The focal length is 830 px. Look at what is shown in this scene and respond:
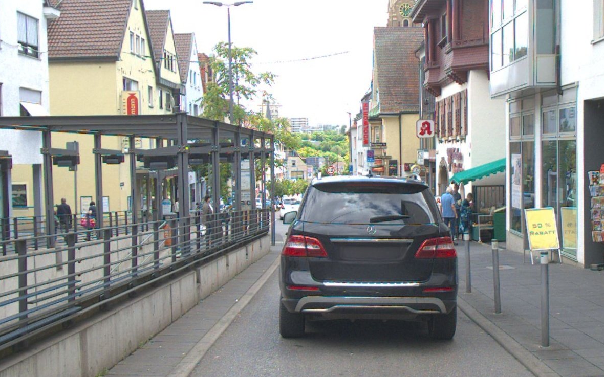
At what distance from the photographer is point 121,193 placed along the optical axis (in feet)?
150

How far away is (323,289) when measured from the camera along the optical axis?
7.86 metres

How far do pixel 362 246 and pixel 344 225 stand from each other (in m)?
0.26

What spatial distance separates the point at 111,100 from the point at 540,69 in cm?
3220

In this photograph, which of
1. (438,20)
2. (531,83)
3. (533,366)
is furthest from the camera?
(438,20)

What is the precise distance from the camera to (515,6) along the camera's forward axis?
18314 mm

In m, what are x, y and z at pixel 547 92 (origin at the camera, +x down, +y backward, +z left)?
(-2.03, -18.18, -5.47)

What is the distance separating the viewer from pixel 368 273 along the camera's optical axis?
8096mm

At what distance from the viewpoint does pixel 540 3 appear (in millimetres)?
17074

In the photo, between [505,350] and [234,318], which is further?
[234,318]

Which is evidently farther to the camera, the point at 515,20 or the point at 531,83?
the point at 515,20

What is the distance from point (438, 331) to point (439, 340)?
0.40ft

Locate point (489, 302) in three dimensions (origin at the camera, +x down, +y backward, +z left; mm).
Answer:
(1564, -11808, -2709)

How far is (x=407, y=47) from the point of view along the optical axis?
220 ft

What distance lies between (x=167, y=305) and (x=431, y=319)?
2.98 metres

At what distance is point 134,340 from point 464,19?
2281cm

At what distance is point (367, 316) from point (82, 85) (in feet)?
130

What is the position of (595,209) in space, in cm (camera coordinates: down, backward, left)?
(38, -1520, -550)

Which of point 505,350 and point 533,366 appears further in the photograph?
point 505,350

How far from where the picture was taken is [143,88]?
2034 inches

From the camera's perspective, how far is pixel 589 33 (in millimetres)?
15179

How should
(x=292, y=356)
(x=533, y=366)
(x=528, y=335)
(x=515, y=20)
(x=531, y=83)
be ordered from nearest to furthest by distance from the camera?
(x=533, y=366), (x=292, y=356), (x=528, y=335), (x=531, y=83), (x=515, y=20)

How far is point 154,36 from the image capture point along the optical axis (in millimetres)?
58132
